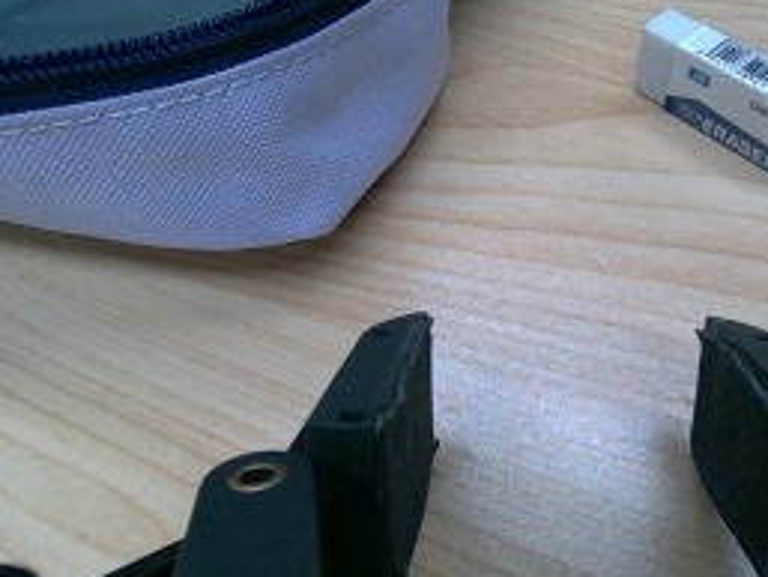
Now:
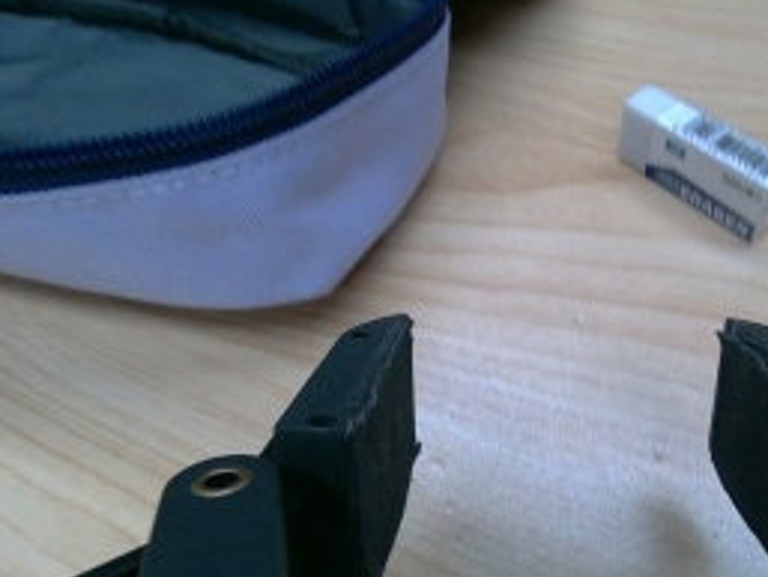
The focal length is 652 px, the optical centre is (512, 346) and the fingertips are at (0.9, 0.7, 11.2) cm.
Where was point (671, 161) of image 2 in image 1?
[694, 90]
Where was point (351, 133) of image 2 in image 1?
[350, 53]
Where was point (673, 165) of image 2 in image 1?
[696, 95]
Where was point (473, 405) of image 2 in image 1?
[488, 350]
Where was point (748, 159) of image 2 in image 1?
out of view
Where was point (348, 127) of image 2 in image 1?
[348, 45]
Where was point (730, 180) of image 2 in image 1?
[759, 108]
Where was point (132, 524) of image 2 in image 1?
[125, 482]
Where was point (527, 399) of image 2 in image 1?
[545, 343]
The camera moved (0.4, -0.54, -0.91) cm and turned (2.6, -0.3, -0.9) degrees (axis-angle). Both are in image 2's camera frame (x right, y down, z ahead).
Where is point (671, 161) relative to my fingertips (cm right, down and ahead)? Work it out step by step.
Match in image 1: (694, 90)
Lens distortion: small
With the camera's turn undone = (694, 90) rotated by (-2.6, 0.3, 0.9) degrees = (698, 126)
Parallax in y = 126 - 161 = -35 px
Pixels from centre = 126 - 346 = -220 px
Depth = (focal length * move down - pixels from centre * move ahead) / parallax = (652 * (-0.54) - (-220) * (-0.91)) / (-35) = (-352.08 - 200.2) / (-35) = -552.28 / (-35) = 15.8 cm
Right of the camera = (x - centre x) * depth / focal length = (671 - 512) * 15.8 / 652 = 3.9 cm
Down from the camera = (y - centre y) * depth / focal length = (161 - 346) * 15.8 / 652 = -4.5 cm
From the fingertips = (right, down, depth) - fingertips = (3.9, -4.5, 15.8) - (0.9, 0.7, 11.2) = (3.0, -5.2, 4.6) cm
If I closed now, would that point be between the fingertips? no
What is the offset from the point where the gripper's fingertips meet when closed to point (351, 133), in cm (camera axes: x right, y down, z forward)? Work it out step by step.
Match in image 1: (350, 53)
Lens distortion: small
With the camera's turn undone = (350, 53) rotated by (-2.6, 0.3, 0.9) degrees = (361, 86)
Parallax in y = 86 - 133 = -47 px
Pixels from centre = 86 - 346 = -260 px
Depth = (focal length * move down - pixels from centre * move ahead) / parallax = (652 * (-0.54) - (-260) * (-0.91)) / (-47) = (-352.08 - 236.6) / (-47) = -588.68 / (-47) = 12.5 cm
Right of the camera = (x - centre x) * depth / focal length = (351 - 512) * 12.5 / 652 = -3.1 cm
Down from the camera = (y - centre y) * depth / focal length = (133 - 346) * 12.5 / 652 = -4.1 cm
From the fingertips = (right, down, depth) - fingertips = (-3.1, -4.1, 12.5) - (0.9, 0.7, 11.2) = (-4.0, -4.8, 1.3) cm
If I closed now, would that point be between the fingertips? no
